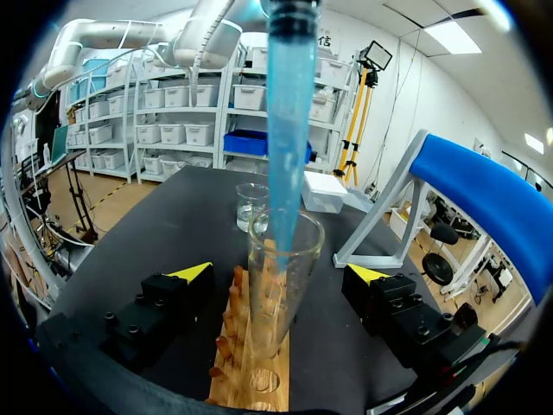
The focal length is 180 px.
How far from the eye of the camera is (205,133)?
1.653m

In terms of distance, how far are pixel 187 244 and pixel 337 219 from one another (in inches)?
14.27

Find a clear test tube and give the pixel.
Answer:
(281,277)

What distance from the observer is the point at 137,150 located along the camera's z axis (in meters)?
1.714

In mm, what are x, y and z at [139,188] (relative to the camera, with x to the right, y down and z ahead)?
(-1781, -178, 1800)

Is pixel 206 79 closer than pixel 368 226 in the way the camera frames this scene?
No

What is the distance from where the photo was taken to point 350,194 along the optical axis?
0.581 metres

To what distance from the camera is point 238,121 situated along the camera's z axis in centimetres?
205.7

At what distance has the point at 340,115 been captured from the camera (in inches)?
72.27

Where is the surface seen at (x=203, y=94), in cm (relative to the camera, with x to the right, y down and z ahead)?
(-75.9, -106.1, 146.0)

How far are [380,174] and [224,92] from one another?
2.285 meters

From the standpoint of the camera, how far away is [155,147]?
166.0 centimetres

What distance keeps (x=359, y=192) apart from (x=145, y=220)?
624 mm

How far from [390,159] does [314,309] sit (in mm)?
2670

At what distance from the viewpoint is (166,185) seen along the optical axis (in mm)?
471

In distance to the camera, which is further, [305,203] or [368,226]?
[305,203]

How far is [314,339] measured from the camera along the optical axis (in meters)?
0.185

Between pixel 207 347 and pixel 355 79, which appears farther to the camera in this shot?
pixel 355 79
